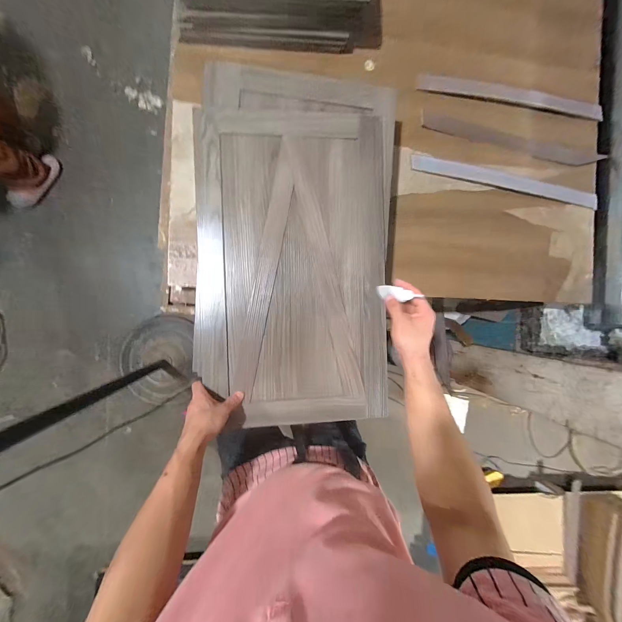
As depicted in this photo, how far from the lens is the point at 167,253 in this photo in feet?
2.243

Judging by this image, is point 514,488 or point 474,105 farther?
point 514,488

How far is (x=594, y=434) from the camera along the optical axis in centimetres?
69.4

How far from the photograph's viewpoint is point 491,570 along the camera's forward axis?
0.832 feet

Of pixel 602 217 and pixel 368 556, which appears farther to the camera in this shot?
pixel 602 217

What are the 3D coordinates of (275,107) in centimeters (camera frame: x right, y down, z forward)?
(-7.6, -43.5, 60.5)

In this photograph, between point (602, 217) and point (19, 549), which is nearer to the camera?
point (602, 217)

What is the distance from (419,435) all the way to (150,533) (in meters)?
0.378

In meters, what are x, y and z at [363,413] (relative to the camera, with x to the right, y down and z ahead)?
(0.114, 0.223, 0.605)

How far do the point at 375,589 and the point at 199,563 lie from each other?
0.185 meters

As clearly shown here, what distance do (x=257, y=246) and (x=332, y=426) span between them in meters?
0.454

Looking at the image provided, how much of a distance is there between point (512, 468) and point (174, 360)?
1885mm

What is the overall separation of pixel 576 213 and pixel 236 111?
3.063 ft

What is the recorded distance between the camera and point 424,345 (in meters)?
0.459

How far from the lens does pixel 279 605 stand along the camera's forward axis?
0.216 metres

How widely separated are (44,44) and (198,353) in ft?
5.462

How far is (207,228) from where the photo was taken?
0.570 metres

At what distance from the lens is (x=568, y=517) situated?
1.430m

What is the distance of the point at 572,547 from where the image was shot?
55.33 inches

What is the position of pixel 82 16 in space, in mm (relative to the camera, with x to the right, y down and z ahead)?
(-978, -1260, 1212)

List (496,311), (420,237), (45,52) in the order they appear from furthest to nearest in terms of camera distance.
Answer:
(45,52) > (496,311) > (420,237)

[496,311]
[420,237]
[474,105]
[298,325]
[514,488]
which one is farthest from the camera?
[514,488]

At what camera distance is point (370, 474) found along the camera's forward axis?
1.894 feet
